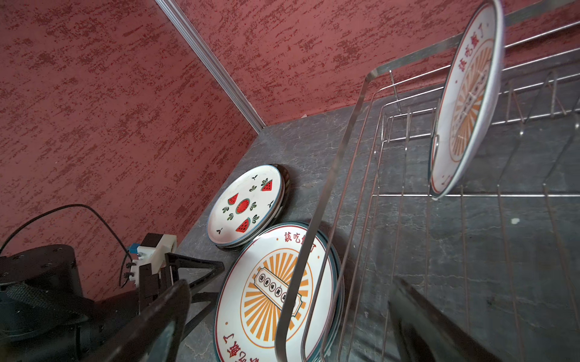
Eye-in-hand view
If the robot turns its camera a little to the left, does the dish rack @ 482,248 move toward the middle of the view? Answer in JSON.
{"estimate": "no"}
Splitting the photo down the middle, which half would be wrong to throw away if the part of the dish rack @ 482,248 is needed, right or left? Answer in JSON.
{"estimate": "right"}
